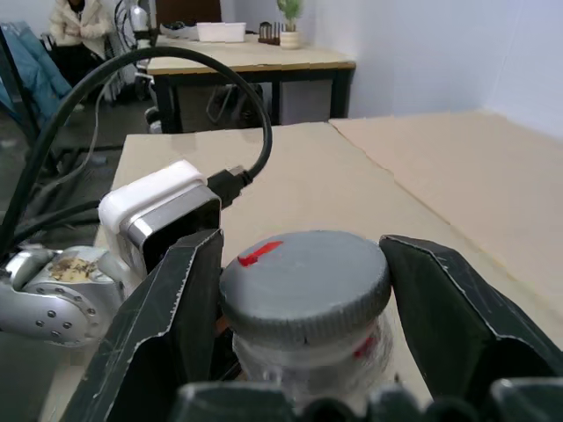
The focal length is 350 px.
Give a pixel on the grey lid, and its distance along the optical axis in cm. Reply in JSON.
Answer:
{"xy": [303, 268], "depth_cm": 9.3}

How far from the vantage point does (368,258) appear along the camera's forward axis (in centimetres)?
9.5

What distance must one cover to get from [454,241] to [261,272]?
1.130ft

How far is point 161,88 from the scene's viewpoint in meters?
1.141

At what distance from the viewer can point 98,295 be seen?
0.724ft

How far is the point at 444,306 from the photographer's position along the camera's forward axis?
2.76 inches

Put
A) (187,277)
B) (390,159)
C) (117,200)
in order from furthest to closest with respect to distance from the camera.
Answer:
1. (390,159)
2. (117,200)
3. (187,277)

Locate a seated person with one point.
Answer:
(74,25)

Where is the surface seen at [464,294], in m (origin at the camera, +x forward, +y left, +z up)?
(0.065, -0.035, -0.016)

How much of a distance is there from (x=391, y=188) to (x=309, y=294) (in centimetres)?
42.8

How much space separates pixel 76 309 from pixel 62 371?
6.6cm

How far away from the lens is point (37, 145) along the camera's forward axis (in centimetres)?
14.1

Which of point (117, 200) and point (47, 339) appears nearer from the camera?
point (117, 200)

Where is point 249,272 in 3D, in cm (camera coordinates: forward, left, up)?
(9.6, 0.8, -1.7)

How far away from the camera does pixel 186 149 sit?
0.606 meters

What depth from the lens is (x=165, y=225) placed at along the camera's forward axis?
13.1 centimetres

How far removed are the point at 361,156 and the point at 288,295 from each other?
0.525 m

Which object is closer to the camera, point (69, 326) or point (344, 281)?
point (344, 281)

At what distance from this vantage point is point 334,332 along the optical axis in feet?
0.262
